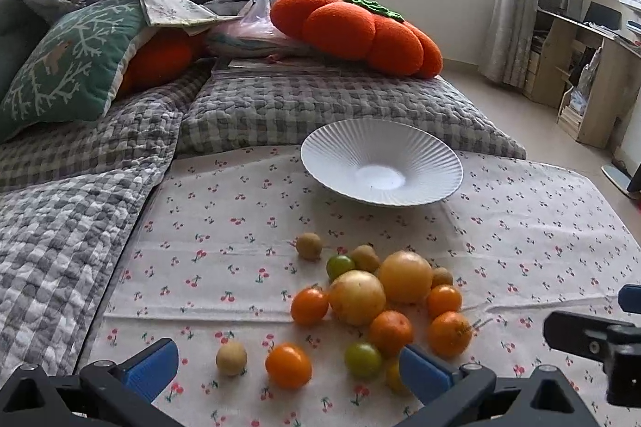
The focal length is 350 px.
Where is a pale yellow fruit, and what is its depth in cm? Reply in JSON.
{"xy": [357, 295], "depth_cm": 28.3}
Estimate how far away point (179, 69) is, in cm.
60.0
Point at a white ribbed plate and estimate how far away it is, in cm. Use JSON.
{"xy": [377, 162], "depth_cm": 46.2}
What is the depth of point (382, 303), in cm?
28.7
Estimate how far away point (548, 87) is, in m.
1.64
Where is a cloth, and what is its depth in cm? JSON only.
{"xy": [529, 239], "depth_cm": 36.9}
